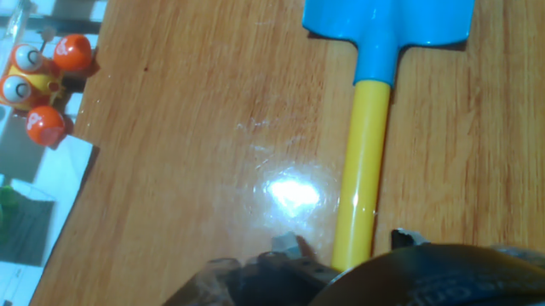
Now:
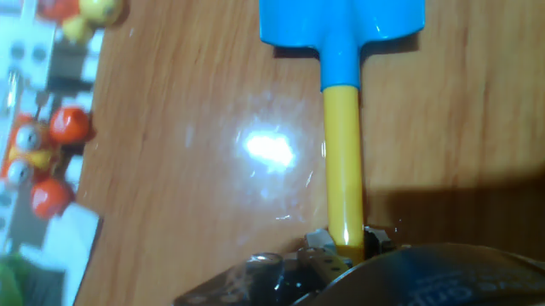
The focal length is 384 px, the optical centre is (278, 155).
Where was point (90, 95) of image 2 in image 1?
[97, 35]
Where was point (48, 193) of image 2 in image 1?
[45, 118]
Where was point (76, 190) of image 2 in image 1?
[74, 122]
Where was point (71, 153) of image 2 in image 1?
[72, 90]
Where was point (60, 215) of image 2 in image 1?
[55, 147]
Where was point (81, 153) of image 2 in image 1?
[82, 90]
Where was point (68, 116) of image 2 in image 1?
[71, 43]
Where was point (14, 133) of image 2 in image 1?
[14, 50]
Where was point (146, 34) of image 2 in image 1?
out of view
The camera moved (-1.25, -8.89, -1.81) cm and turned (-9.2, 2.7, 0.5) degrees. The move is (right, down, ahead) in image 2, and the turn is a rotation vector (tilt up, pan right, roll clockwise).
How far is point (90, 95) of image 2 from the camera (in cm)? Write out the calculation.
In image 1: (97, 35)
Lens distortion: small
With the camera's turn undone = (97, 35) rotated by (9.2, -2.7, -0.5) degrees = (60, -39)
Disparity in y = -39 - 95 = -134 px
Pixels from centre = -39 - 155 = -194 px
Depth = (focal length * move down - pixels from centre * move ahead) / disparity = (384 * (-8.89) - (-194) * (-1.81)) / (-134) = (-3413.76 - 351.14) / (-134) = -3764.9 / (-134) = 28.1 cm
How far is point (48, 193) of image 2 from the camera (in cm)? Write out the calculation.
In image 1: (45, 118)
Lens distortion: small
With the camera's turn undone = (45, 118) rotated by (9.2, -2.7, -0.5) degrees = (12, 54)
Disparity in y = 54 - 193 = -139 px
Pixels from centre = 54 - 155 = -101 px
Depth = (focal length * move down - pixels from centre * move ahead) / disparity = (384 * (-8.89) - (-101) * (-1.81)) / (-139) = (-3413.76 - 182.81) / (-139) = -3596.57 / (-139) = 25.9 cm
